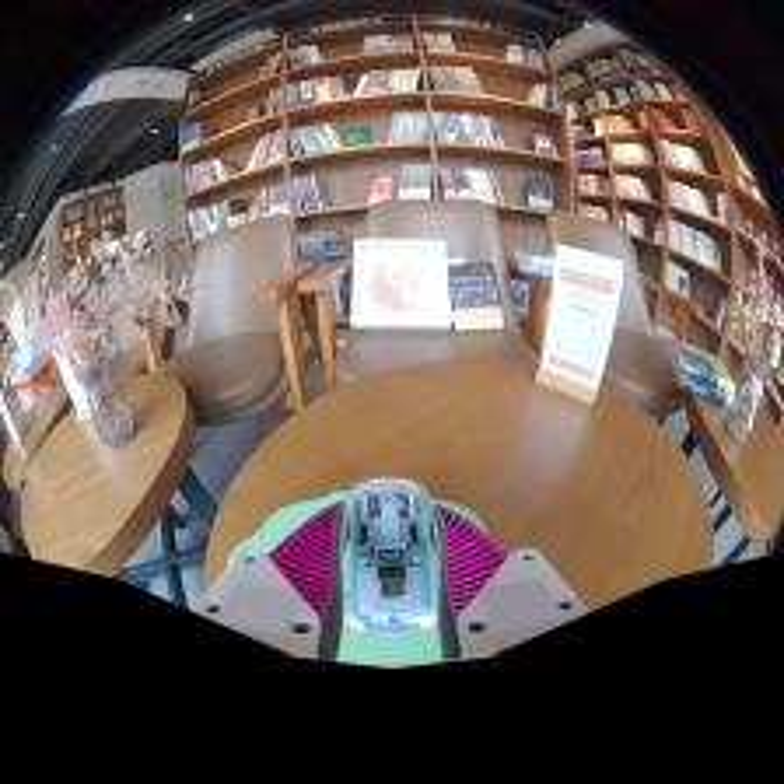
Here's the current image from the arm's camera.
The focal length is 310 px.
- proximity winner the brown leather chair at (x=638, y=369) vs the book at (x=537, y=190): The brown leather chair.
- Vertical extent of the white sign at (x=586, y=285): 21.2cm.
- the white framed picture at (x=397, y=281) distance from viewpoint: 90.6cm.
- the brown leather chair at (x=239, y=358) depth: 83.1cm.
